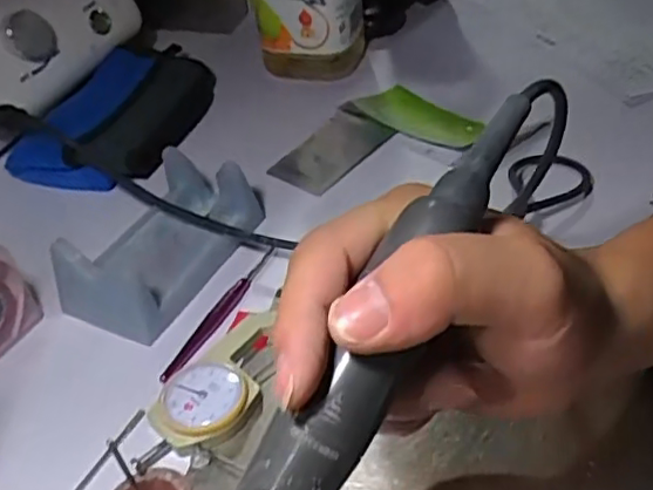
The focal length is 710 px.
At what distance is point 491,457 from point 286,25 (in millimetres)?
354

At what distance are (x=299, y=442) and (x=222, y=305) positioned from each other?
0.184 meters

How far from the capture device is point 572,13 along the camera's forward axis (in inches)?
26.81

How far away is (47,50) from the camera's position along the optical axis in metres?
0.499

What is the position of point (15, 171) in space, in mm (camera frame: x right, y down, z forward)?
(-199, -47, 467)

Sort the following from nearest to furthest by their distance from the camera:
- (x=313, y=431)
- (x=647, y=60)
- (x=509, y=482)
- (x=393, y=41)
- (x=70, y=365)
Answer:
(x=313, y=431) → (x=509, y=482) → (x=70, y=365) → (x=647, y=60) → (x=393, y=41)

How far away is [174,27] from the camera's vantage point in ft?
2.093

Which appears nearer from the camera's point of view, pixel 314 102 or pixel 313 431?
pixel 313 431

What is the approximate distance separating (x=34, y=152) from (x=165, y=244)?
0.124 metres

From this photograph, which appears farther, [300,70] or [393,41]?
[393,41]

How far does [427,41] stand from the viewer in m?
0.627

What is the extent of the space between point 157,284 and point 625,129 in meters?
0.344

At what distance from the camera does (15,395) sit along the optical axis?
13.49 inches

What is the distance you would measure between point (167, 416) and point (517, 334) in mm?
168

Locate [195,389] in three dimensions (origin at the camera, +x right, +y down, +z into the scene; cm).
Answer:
(-5.7, 6.4, 31.5)

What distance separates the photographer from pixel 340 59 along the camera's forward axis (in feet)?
1.766

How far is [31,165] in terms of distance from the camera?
1.509 ft

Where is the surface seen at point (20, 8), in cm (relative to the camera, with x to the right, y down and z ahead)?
(-20.2, -15.7, 48.2)

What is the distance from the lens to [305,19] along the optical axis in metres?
0.517

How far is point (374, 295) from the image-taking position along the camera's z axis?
7.15 inches

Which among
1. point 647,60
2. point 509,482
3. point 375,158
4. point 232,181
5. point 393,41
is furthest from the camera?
point 393,41

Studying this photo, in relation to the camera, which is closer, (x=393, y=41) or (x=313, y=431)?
(x=313, y=431)

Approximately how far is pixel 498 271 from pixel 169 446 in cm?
18.4
